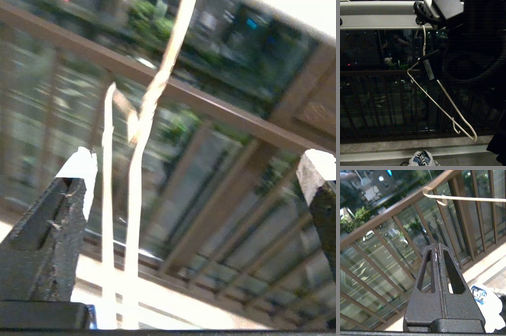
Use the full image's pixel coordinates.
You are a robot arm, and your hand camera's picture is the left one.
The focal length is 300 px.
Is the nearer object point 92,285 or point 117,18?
point 117,18

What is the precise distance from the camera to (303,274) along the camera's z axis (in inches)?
40.67

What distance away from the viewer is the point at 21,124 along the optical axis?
2.917 feet

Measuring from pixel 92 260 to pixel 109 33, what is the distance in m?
0.84

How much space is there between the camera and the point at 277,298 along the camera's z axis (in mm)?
1159

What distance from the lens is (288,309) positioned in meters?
1.19

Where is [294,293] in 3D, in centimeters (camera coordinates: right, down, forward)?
(47.9, 47.6, 112.7)

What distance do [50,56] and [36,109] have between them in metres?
0.18

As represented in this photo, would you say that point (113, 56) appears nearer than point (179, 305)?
Yes

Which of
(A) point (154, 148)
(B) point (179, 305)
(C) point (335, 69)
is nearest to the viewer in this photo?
(C) point (335, 69)

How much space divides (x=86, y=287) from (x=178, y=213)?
18.19 inches

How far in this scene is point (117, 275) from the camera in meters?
1.17

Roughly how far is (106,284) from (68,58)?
82.1 cm

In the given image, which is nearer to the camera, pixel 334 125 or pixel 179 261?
pixel 334 125

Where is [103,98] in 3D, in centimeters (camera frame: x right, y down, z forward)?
(-16.4, -17.6, 76.3)

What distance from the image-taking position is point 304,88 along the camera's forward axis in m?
0.64

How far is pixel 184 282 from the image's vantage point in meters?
1.19

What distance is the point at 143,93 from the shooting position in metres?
0.74

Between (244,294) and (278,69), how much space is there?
895mm

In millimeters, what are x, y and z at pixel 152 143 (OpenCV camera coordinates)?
(-43, -69, 827)

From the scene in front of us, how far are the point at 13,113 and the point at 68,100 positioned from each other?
0.644 ft

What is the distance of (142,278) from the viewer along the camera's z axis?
118.0cm

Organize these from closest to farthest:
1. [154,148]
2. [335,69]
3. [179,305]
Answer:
[335,69] → [154,148] → [179,305]
